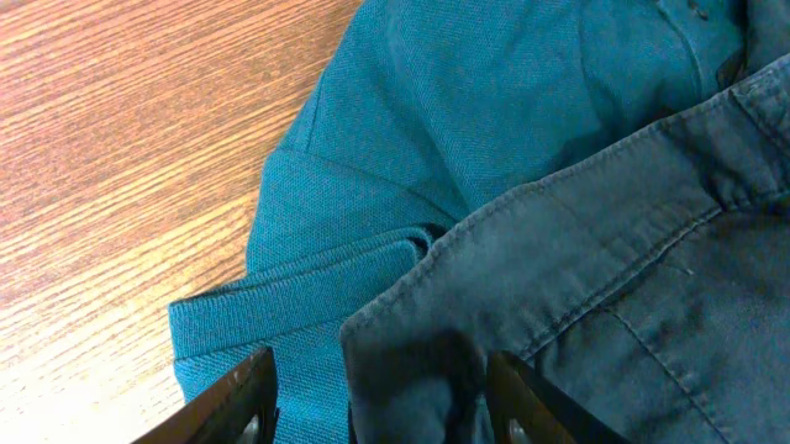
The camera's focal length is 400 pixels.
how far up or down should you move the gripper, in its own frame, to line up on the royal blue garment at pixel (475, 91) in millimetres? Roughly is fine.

53 mm up.

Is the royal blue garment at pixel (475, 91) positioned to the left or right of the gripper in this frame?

Right.

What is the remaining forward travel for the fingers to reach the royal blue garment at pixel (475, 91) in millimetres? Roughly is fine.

Approximately 83 mm.

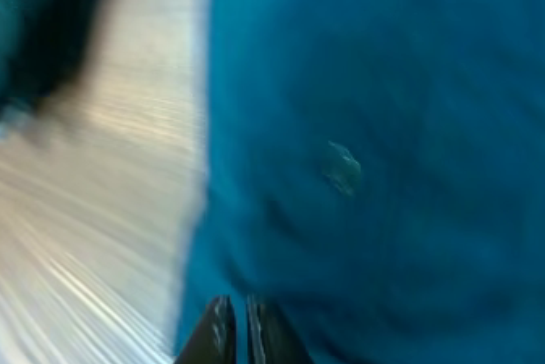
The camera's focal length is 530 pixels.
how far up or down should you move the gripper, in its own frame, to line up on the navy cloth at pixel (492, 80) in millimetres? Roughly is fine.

7 mm up.

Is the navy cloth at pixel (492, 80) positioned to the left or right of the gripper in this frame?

Right.

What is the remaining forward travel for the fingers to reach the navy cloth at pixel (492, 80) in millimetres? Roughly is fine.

Approximately 112 mm.

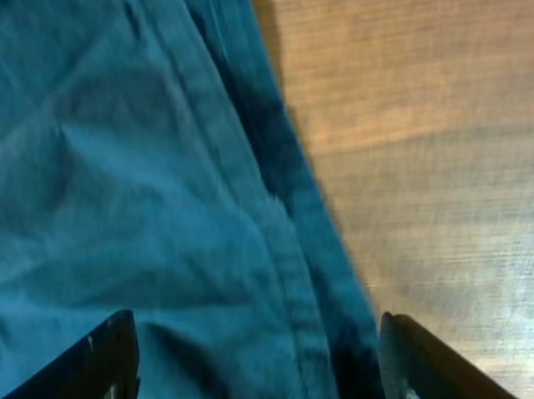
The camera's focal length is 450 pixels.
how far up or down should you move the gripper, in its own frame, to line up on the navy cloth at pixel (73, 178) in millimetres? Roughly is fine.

6 mm up.

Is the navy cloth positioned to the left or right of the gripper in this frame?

Left.

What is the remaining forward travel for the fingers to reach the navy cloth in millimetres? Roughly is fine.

Approximately 63 mm.

